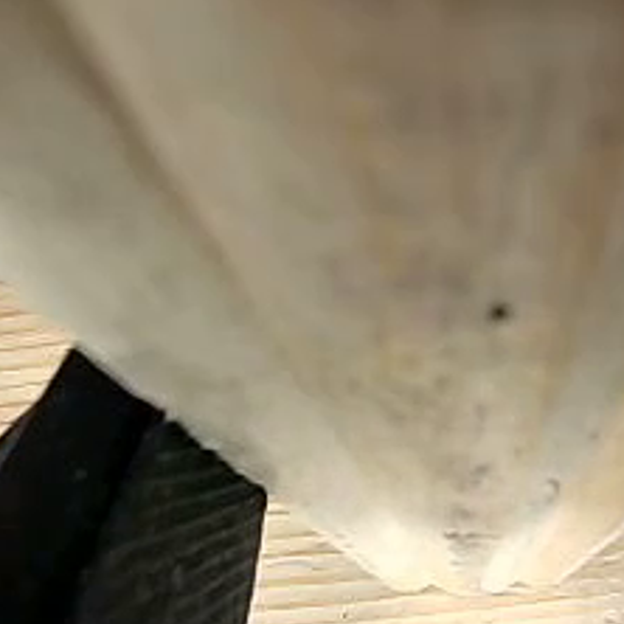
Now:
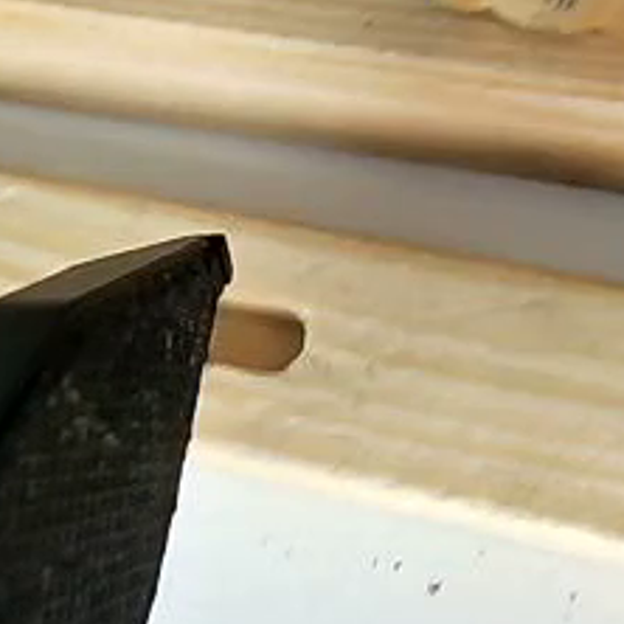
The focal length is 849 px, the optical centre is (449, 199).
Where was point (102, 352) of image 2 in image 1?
on the gripper
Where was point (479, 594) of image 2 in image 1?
out of view
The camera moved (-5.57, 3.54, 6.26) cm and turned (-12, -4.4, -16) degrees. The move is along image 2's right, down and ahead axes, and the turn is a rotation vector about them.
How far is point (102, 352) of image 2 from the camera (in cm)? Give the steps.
Same point in image 1: it moves with the camera, so can't triangulate
Depth by eye ≈ 7.1 cm
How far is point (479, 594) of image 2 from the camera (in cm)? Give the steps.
Same point in image 1: out of view, so can't triangulate
Depth by eye ≈ 12.1 cm
